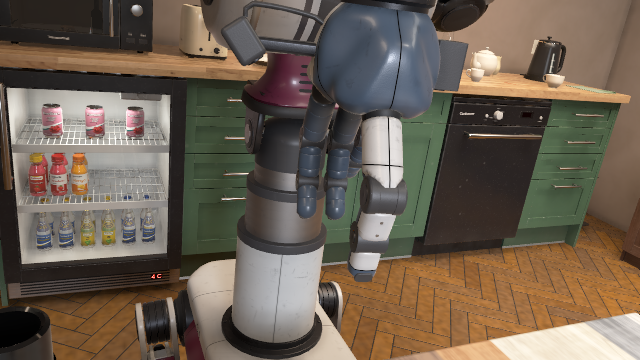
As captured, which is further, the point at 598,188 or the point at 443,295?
the point at 598,188

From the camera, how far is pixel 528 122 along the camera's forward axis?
8.007 ft

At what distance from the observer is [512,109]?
237.3 cm

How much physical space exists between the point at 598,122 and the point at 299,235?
94.19 inches

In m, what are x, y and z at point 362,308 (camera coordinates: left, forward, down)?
(-0.177, 2.072, 0.535)

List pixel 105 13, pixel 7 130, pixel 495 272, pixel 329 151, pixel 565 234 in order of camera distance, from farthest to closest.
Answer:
pixel 565 234 → pixel 495 272 → pixel 105 13 → pixel 7 130 → pixel 329 151

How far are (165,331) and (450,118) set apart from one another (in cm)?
162.2

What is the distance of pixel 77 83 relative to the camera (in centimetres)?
160.9

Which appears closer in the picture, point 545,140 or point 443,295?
point 443,295

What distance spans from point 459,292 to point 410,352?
56.0cm

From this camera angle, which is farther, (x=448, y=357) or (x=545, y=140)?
(x=545, y=140)

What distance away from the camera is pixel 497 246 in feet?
9.181

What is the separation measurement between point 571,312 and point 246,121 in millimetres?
2007

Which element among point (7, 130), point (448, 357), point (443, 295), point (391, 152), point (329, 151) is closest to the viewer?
point (391, 152)

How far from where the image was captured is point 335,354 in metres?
0.922

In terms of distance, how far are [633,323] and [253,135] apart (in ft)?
2.237

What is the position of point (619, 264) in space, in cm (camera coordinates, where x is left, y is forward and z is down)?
(-167.9, 279.1, 47.4)

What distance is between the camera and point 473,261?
2.606m

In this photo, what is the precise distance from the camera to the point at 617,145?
10.917 ft

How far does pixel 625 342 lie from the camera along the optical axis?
2.453ft

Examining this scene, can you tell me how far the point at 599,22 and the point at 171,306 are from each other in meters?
3.235

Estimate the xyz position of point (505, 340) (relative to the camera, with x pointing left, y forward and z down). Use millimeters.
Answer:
(-267, 716, 231)

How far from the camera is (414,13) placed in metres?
0.284
